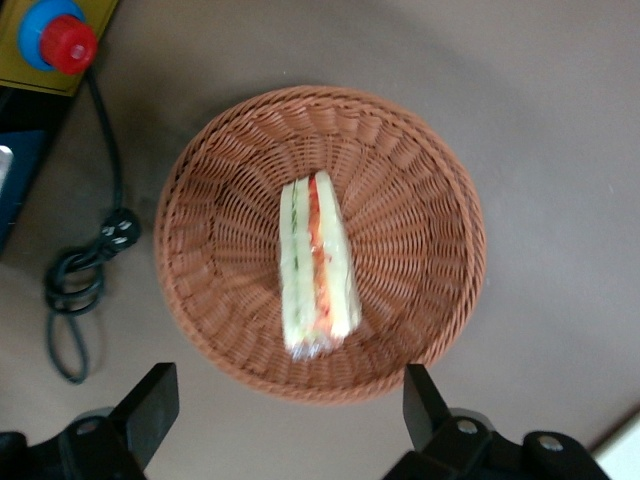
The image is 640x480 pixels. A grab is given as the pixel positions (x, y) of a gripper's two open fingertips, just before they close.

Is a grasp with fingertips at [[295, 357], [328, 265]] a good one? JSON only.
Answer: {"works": false, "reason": "slips"}

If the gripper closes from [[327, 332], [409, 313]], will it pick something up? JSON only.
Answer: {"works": false, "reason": "finger_hits_object"}

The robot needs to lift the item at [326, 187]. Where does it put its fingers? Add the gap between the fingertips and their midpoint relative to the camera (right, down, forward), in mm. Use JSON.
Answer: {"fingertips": [[275, 299], [358, 284]], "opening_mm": 67, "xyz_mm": [-5, 37, 303]}

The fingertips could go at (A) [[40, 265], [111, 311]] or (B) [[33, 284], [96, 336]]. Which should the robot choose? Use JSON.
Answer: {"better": "A", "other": "slips"}

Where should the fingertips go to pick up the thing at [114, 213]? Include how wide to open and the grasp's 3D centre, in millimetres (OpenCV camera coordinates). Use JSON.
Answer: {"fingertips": [[75, 232], [127, 270]], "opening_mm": 64, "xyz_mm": [-232, 7, 406]}

